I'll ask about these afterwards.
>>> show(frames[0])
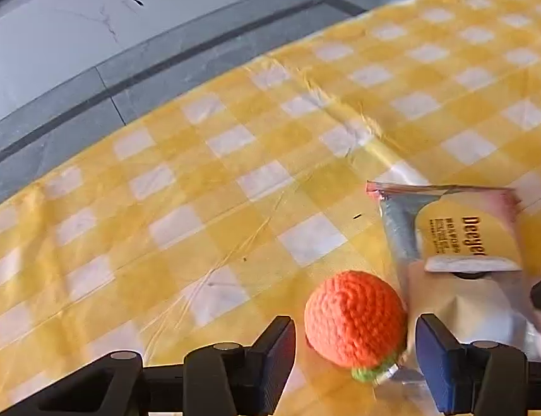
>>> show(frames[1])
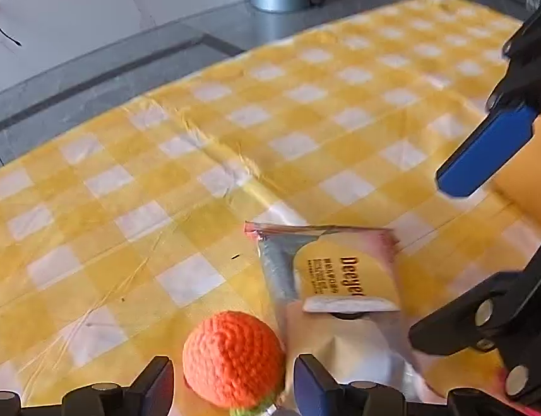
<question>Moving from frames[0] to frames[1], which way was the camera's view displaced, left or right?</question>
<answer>right</answer>
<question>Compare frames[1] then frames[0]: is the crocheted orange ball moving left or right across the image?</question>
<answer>right</answer>
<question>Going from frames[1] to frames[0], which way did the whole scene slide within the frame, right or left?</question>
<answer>right</answer>
